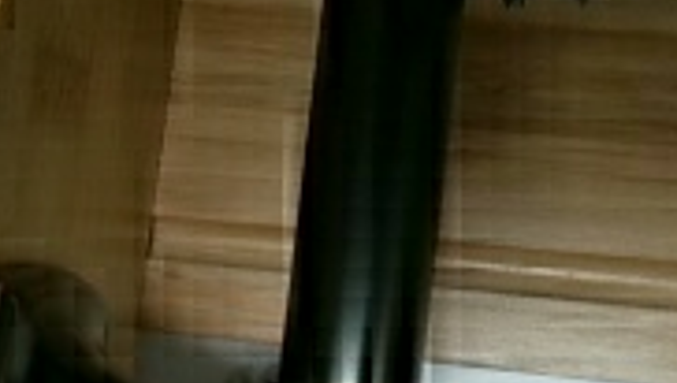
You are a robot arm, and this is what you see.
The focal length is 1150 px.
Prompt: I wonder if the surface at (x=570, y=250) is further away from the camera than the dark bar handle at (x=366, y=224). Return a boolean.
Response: True

